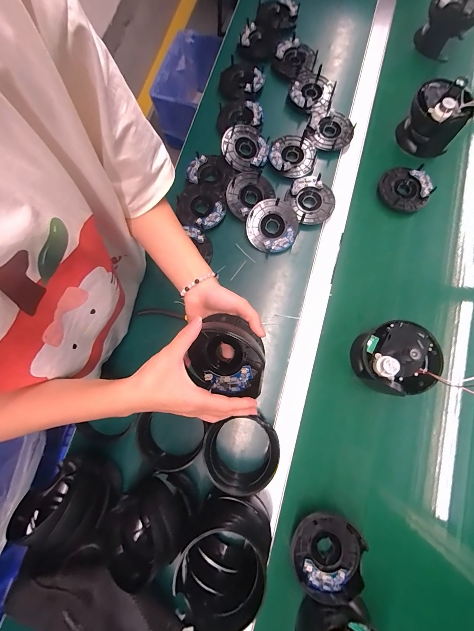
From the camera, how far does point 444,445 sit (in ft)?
1.620

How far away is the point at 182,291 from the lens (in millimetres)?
348

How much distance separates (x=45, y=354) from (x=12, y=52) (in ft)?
0.778

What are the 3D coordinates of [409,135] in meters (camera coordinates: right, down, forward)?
(0.388, -0.405, 0.606)

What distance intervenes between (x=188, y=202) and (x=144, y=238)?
0.270 metres

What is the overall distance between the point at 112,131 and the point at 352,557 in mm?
642

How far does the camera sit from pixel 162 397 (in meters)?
0.266

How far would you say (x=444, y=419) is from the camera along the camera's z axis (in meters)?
0.497

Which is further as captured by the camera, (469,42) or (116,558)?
(469,42)

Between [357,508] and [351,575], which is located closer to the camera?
[351,575]

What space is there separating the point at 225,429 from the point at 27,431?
0.988 ft

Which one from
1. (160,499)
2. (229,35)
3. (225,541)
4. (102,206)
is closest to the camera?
(102,206)

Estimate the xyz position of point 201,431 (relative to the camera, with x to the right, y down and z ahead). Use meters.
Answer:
(-0.079, 0.256, 0.595)

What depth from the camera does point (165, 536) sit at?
367 millimetres

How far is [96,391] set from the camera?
27.8 centimetres

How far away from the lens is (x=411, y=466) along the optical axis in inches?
17.96

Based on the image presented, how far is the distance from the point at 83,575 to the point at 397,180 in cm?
89.5

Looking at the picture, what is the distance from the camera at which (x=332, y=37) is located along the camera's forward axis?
69.4 cm

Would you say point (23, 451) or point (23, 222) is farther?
point (23, 451)

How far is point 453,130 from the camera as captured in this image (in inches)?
21.46

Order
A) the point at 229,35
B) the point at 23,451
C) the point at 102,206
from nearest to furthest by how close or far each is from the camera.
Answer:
the point at 102,206, the point at 23,451, the point at 229,35

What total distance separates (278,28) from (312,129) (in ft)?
0.986

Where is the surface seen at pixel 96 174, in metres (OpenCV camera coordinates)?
(-0.129, -0.131, 0.249)
